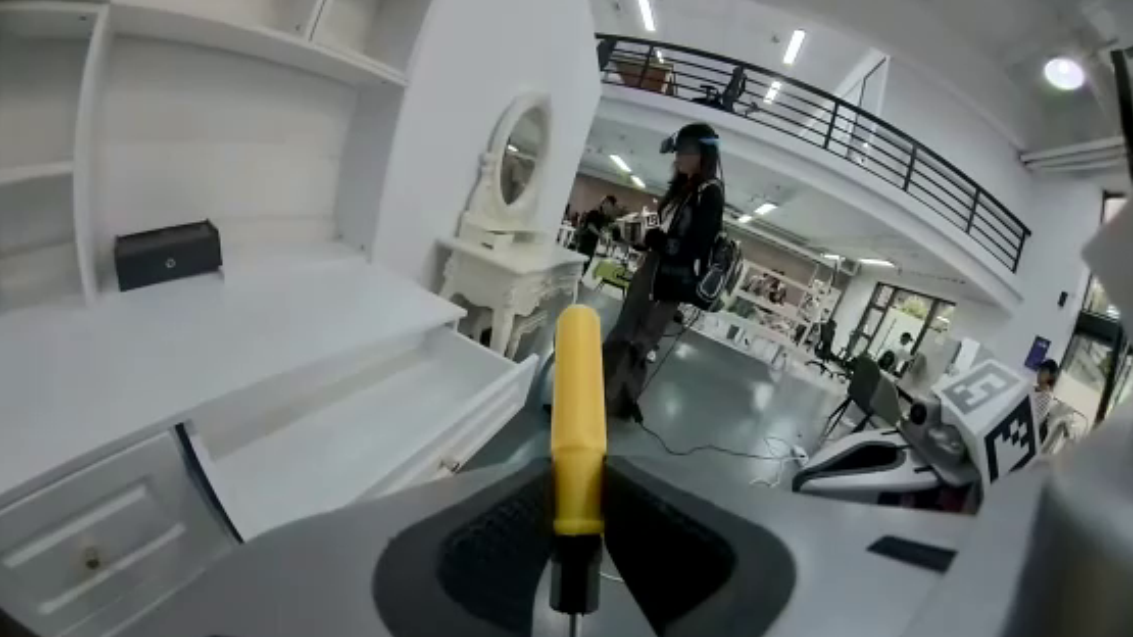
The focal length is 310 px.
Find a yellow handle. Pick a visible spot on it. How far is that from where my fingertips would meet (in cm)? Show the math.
Where the fingertips would meet: pixel (603, 449), depth ~ 11.0 cm
Yellow handle: pixel (576, 386), depth ~ 11.8 cm
Forward = object depth - fingertip depth = 11.8 - 11.0 = 0.8 cm
Right of the fingertips ~ -1.0 cm
Down from the fingertips ~ -2.2 cm
Distance = sqrt(forward**2 + right**2 + down**2) = sqrt(0.8**2 + (-1.0)**2 + (-2.2)**2) = 2.5 cm
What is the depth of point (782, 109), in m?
3.19
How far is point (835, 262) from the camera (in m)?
4.89
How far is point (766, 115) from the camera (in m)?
3.28
